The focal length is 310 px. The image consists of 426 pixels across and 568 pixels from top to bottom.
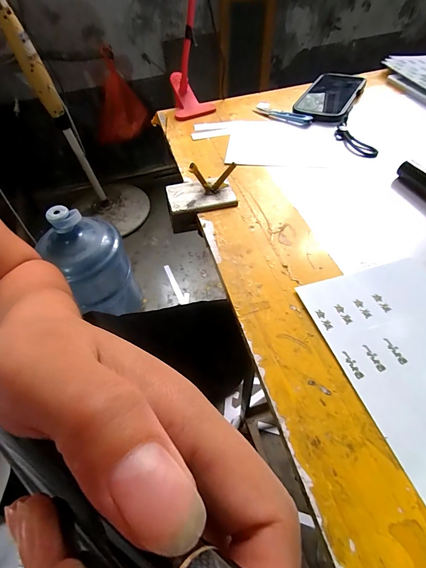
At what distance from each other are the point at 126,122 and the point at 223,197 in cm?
115.1

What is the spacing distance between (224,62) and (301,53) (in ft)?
1.27

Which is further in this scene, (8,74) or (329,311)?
(8,74)

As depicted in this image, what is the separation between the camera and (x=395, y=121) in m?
0.52

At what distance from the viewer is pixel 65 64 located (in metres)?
1.12

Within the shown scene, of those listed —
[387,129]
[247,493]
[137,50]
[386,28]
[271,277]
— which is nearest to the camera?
[247,493]

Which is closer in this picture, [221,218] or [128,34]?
[221,218]

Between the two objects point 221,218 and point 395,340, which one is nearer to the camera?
point 395,340

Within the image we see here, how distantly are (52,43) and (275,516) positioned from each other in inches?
57.37

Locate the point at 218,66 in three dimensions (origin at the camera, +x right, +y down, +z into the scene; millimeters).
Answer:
(25, -947, 1257)

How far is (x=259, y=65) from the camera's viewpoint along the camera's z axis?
1238 millimetres

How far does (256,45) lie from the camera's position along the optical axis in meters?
1.18

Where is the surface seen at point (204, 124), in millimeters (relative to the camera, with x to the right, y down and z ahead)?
(-14, -264, 482)

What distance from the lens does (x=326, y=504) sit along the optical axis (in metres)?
0.20

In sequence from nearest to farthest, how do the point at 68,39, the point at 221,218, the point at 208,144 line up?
the point at 221,218
the point at 208,144
the point at 68,39

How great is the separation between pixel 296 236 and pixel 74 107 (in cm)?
133.5

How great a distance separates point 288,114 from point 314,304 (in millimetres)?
353

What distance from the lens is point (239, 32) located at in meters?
1.15

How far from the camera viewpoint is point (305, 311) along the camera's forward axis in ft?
0.92

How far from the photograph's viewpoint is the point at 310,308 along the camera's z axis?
11.09 inches

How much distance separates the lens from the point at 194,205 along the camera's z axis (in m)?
0.36

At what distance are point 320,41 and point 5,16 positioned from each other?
1.29m

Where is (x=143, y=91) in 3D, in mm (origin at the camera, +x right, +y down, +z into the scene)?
(-328, -911, 1352)
